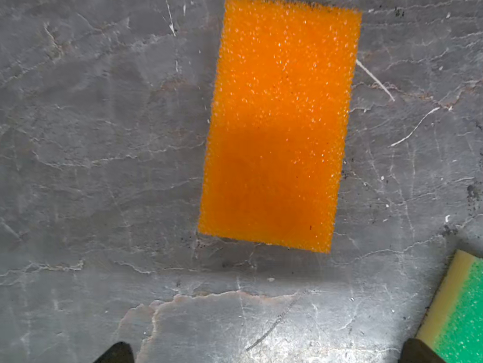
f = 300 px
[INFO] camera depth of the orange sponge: 6 inches
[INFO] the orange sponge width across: 3 inches
